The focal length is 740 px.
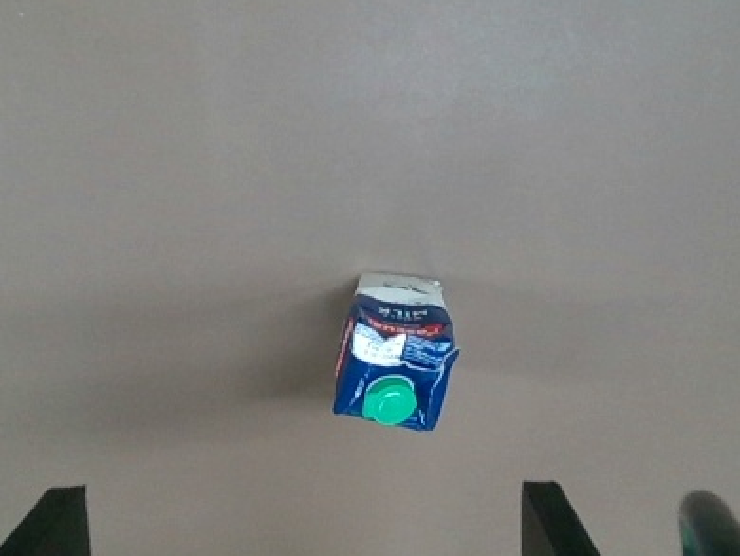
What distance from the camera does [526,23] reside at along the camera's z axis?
624 mm

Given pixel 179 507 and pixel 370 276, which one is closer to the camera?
pixel 370 276

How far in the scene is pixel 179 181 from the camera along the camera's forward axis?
643 mm

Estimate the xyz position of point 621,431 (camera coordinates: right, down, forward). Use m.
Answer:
(0.232, 0.141, 0.692)

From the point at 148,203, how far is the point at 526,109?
0.343 metres

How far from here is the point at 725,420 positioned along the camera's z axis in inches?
27.23

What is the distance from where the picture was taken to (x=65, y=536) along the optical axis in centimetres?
14.0

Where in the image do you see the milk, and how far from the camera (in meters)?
(401,374), 0.468 meters

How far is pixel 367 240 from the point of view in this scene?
0.655 meters

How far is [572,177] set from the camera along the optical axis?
64.9 centimetres

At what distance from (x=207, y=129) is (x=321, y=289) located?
17.3 cm

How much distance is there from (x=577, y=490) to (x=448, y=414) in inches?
5.61

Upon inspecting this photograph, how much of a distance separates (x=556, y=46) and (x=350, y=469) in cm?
42.4

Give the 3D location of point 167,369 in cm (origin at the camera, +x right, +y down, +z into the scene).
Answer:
(-18.4, 8.2, 67.3)

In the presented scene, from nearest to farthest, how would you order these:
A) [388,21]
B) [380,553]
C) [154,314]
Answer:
[388,21] → [154,314] → [380,553]

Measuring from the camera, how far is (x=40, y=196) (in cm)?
64.2

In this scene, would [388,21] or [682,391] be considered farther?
[682,391]

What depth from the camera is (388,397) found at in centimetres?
46.9
